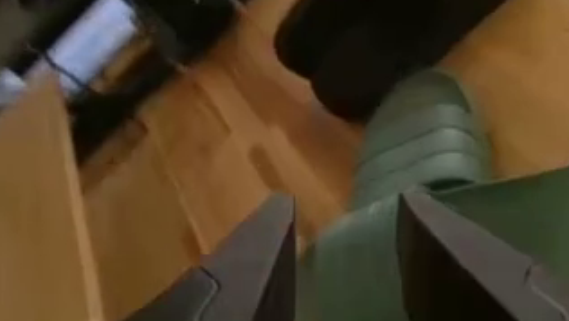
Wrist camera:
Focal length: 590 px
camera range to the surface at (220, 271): 74 mm
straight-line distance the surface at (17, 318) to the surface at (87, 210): 308 mm
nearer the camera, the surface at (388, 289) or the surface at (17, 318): The surface at (388, 289)
